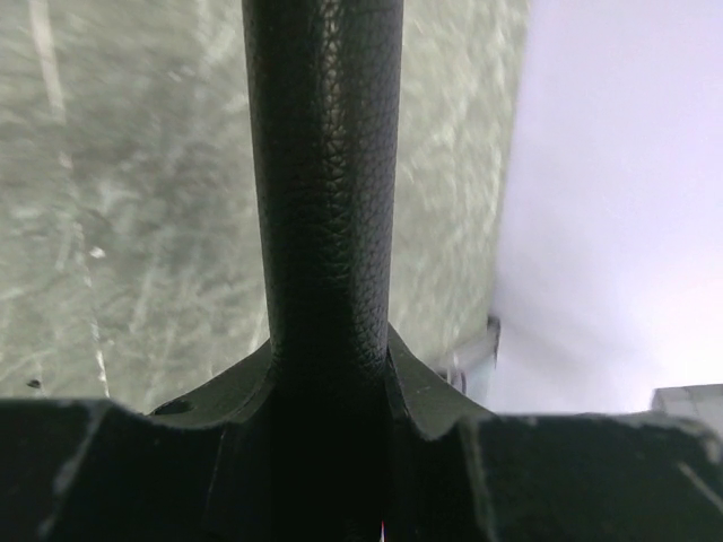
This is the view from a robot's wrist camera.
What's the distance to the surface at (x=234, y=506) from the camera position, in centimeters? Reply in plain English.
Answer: The surface at (x=234, y=506) sits 6.5 centimeters from the camera.
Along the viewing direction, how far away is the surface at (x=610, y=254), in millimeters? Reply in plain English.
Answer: The camera sees the surface at (x=610, y=254) at a depth of 651 millimeters.
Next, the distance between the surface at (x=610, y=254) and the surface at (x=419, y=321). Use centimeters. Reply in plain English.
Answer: The surface at (x=610, y=254) and the surface at (x=419, y=321) sit about 31.1 centimeters from each other.
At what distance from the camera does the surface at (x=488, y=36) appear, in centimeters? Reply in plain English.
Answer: The camera sees the surface at (x=488, y=36) at a depth of 55.1 centimeters.
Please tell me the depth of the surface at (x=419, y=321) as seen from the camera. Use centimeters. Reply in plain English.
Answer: From the lens, the surface at (x=419, y=321) is about 59.3 centimeters away.
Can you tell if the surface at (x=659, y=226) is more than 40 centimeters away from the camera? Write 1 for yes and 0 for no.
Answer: 1
